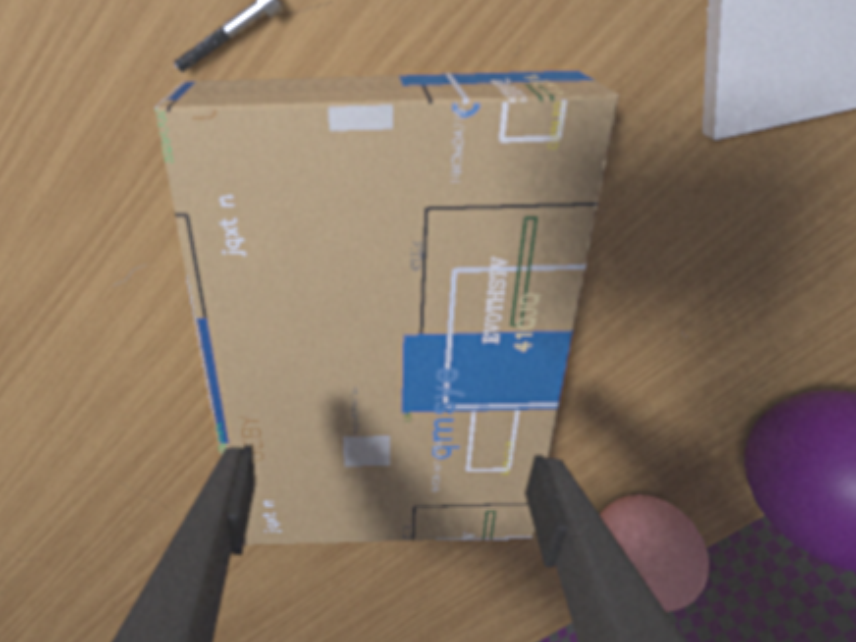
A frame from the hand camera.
Input: Looking at the gripper, is the bolt located at (232, 26) off to its left or its right?
Output: Left
Input: Looking at the gripper, is the ball located at (660, 546) off to its left or its right?
Output: Right
Input: Looking at the gripper, is pixel (788, 385) off to its left or its right?
Output: Right
Input: Is the closest approach of the TCP's axis to the box located at (387, 287) within 8.6 mm? True or false?
Output: False
